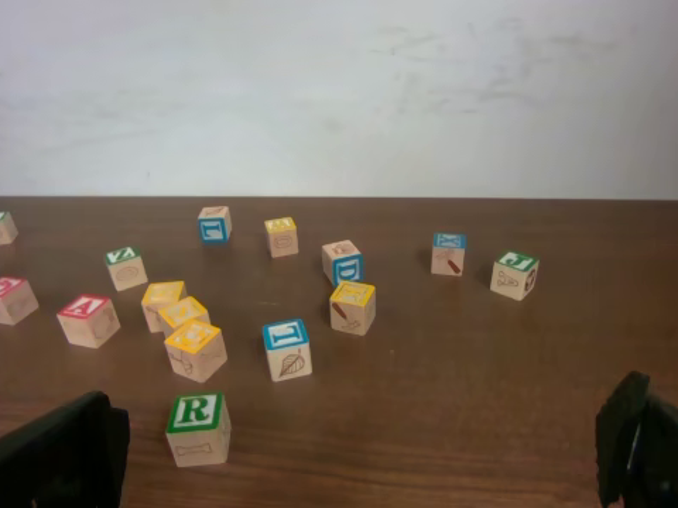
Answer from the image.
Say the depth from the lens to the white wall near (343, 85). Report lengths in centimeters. 57.2
